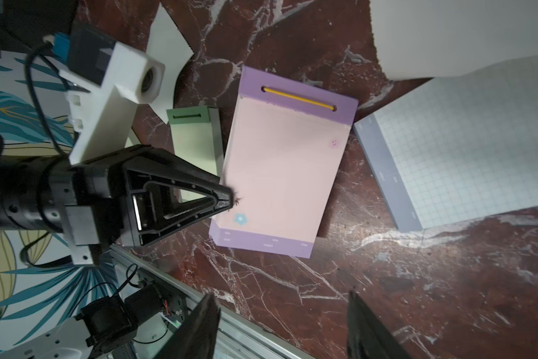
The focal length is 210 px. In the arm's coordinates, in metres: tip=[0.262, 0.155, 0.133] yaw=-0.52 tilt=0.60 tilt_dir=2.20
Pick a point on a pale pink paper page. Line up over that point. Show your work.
Pale pink paper page: at (286, 148)
Going straight down, the gripper lands at: (352, 213)
Error right in the picture ≈ -0.049 m
Error up in the picture ≈ 0.058 m
Picture right, in the arm's axes = (cos(yaw), sin(yaw)) = (cos(-0.52), sin(-0.52)) = (0.868, -0.497)
Picture up, in the arm's axes = (-sin(yaw), cos(yaw)) = (0.497, 0.868)
Move = error right × picture right + error up × picture up = -0.049 × (0.868, -0.497) + 0.058 × (0.497, 0.868) = (-0.014, 0.075) m
Target = tip + move = (0.262, 0.155) + (-0.014, 0.075) = (0.248, 0.230) m
Distance to move = √((-0.014)² + 0.075²) = 0.076 m
Lined up already (within 0.02 m)? 0.076 ≥ 0.02, so no
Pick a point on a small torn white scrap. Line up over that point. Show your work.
Small torn white scrap: at (169, 48)
Going straight down, the gripper lands at: (352, 213)
Error right in the picture ≈ -0.259 m
Error up in the picture ≈ 0.173 m
Picture right, in the arm's axes = (cos(yaw), sin(yaw)) = (cos(-0.52), sin(-0.52)) = (0.868, -0.497)
Picture up, in the arm's axes = (-sin(yaw), cos(yaw)) = (0.497, 0.868)
Move = error right × picture right + error up × picture up = -0.259 × (0.868, -0.497) + 0.173 × (0.497, 0.868) = (-0.139, 0.279) m
Target = tip + move = (0.262, 0.155) + (-0.139, 0.279) = (0.123, 0.434) m
Distance to move = √((-0.139)² + 0.279²) = 0.312 m
Lined up already (within 0.02 m)? 0.312 ≥ 0.02, so no
